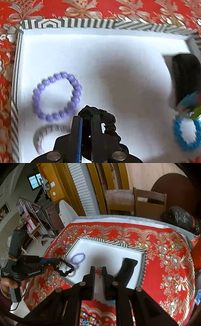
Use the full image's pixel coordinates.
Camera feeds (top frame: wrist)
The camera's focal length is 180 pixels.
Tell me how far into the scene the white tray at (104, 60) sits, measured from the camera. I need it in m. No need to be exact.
0.28
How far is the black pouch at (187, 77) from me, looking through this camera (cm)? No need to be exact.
27
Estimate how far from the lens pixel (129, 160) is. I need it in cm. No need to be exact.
8
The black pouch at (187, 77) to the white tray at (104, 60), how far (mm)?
140
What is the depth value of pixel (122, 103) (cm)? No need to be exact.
25
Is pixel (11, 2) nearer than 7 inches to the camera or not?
nope
